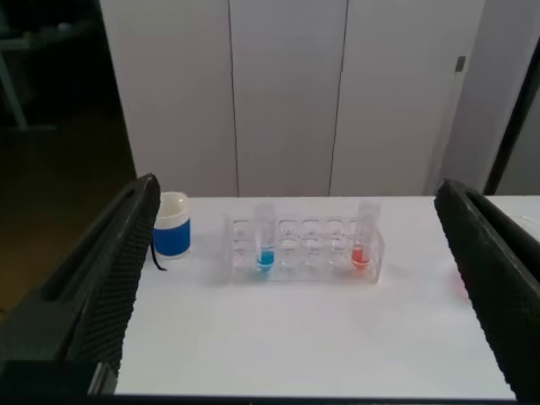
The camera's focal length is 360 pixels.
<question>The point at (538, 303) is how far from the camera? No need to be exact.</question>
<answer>3 inches</answer>
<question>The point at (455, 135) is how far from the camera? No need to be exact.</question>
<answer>54 inches</answer>
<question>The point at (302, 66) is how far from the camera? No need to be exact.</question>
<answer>51 inches</answer>
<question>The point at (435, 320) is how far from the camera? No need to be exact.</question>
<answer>20 inches</answer>
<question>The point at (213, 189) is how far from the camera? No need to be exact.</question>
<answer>60 inches</answer>
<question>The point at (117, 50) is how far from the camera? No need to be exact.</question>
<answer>45 inches</answer>
